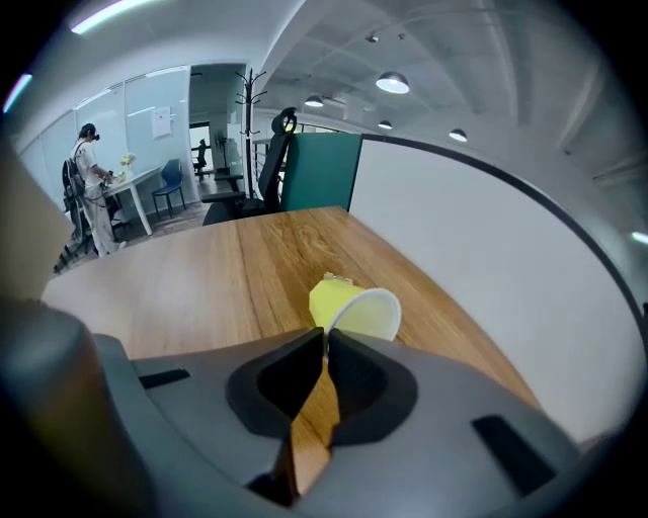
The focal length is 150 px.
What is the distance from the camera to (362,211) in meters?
0.383

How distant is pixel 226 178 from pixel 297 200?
754 millimetres

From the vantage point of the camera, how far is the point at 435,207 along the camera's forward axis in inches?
8.75

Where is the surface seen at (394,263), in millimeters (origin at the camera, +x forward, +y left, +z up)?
(279, -130, -15)

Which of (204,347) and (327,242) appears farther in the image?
(327,242)

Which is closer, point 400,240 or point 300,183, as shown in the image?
point 400,240

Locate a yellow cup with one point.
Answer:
[353,309]

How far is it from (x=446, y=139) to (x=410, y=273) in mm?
5495

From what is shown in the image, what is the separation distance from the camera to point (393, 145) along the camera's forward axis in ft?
0.823

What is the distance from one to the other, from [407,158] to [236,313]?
37.2 cm

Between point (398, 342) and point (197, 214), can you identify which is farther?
point (197, 214)

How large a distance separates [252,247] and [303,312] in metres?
0.159

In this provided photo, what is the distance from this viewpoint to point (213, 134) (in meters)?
2.722

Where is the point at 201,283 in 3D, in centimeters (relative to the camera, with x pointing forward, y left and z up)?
(18.6, 18.5, -4.1)

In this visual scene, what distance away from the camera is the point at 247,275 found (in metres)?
0.213

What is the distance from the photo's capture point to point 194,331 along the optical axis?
13.6 centimetres

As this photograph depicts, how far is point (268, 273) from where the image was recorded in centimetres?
22.2

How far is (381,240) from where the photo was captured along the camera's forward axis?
339mm
